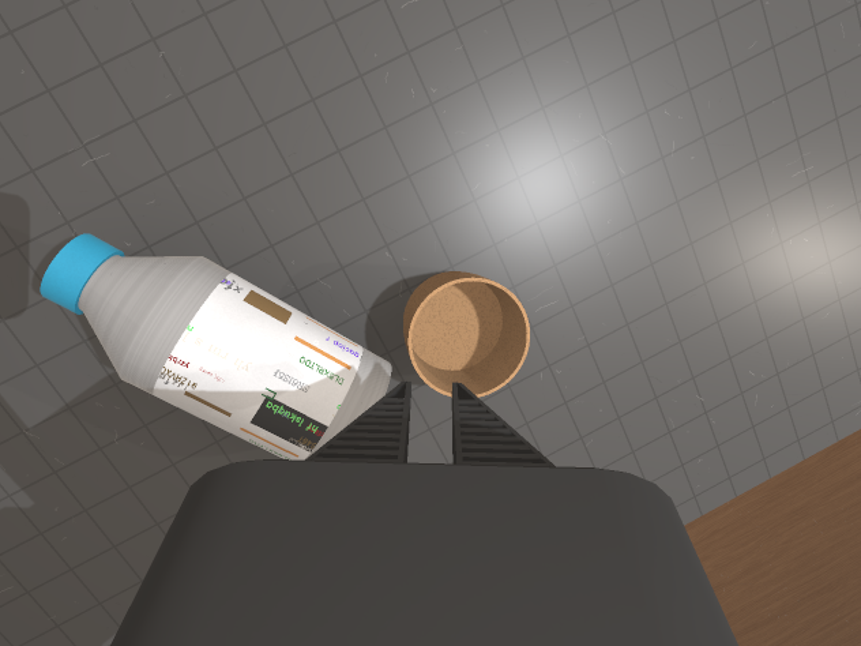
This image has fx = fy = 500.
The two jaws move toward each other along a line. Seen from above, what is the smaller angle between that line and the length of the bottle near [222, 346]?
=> 32 deg
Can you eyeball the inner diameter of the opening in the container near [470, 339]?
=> 0.052m
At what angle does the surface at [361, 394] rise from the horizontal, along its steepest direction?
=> 38 deg
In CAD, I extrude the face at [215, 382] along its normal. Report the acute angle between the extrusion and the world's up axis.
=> 6 deg
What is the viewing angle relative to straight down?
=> 16 deg
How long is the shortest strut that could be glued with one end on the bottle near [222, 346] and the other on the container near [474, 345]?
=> 0.009m
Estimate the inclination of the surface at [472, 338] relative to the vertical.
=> 90 deg
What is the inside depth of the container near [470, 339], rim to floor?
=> 0.033m
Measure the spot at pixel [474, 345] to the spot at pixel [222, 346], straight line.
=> 0.124m
